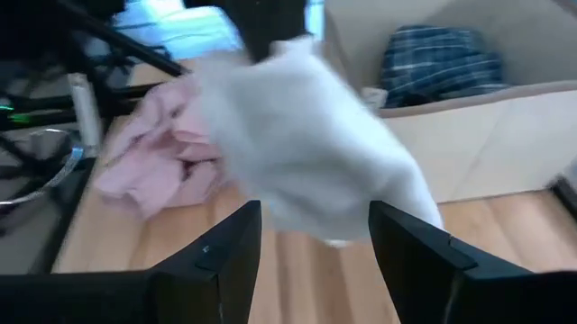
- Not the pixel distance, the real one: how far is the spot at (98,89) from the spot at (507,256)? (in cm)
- 73.1 cm
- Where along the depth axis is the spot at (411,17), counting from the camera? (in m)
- 0.494 m
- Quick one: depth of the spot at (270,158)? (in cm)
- 11.5 cm
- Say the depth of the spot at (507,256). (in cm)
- 37.5 cm
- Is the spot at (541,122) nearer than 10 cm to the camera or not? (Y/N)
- N
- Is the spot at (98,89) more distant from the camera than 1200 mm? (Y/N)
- N
